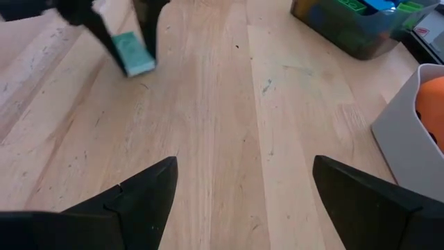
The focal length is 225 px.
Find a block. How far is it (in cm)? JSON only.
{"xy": [133, 54], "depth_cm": 24.6}
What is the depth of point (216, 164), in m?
0.212
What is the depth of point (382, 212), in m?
0.065
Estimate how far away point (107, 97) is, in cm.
24.2
